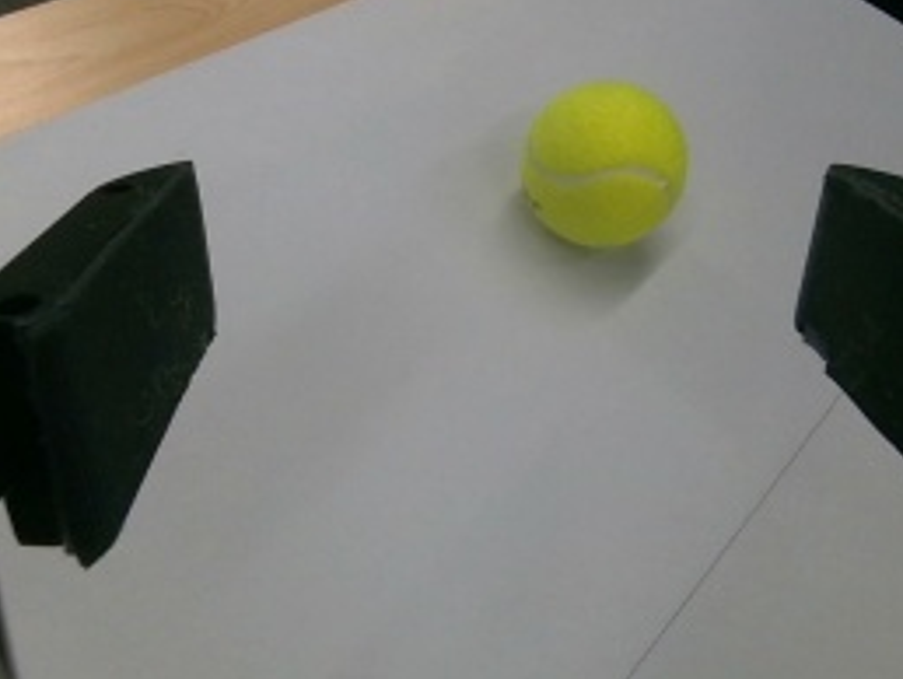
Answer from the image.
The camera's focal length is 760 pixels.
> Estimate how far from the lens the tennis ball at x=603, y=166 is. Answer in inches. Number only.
11.0
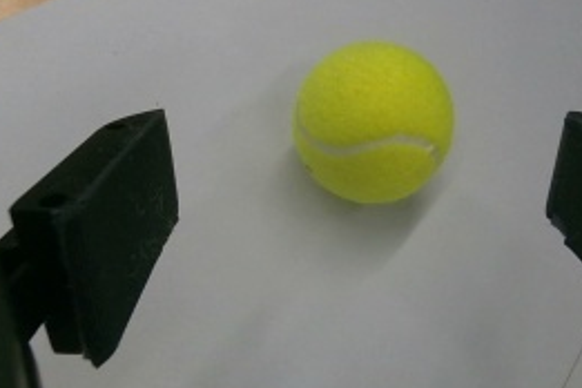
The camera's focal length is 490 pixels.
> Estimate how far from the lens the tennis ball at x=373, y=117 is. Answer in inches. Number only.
6.8
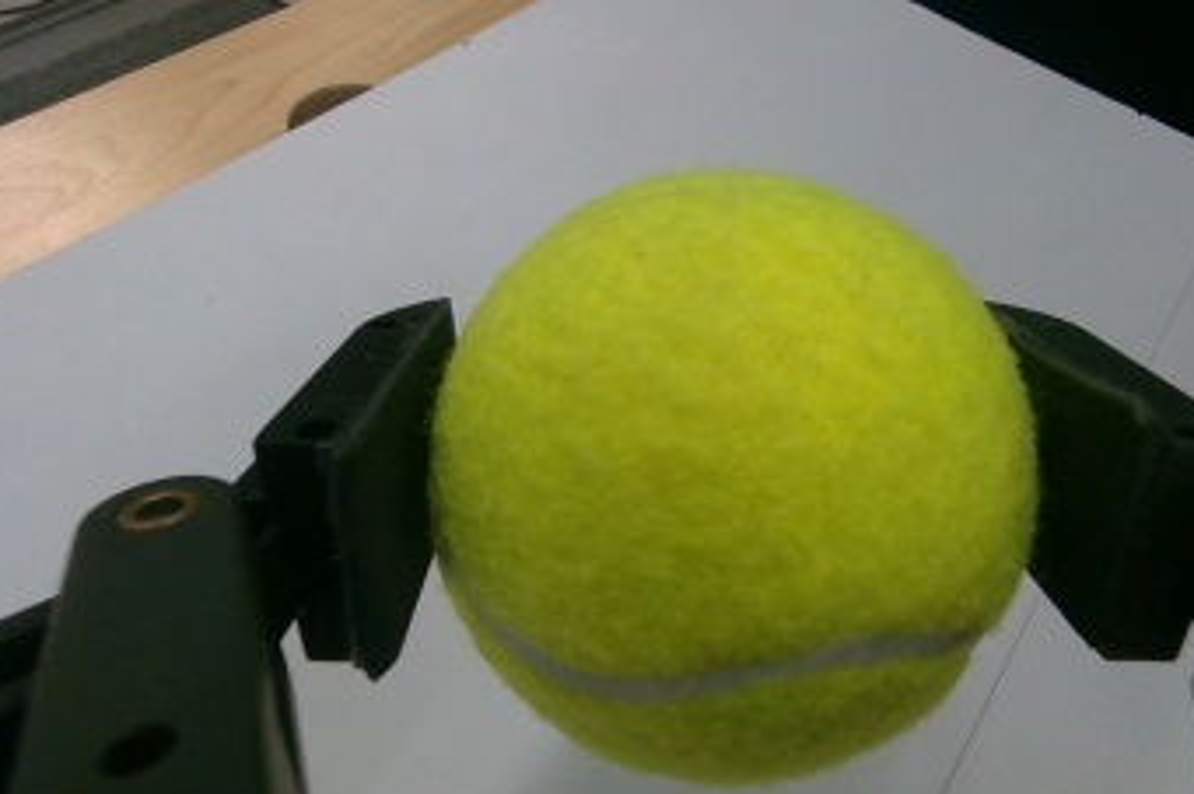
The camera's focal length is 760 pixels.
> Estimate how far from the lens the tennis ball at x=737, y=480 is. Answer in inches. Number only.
2.8
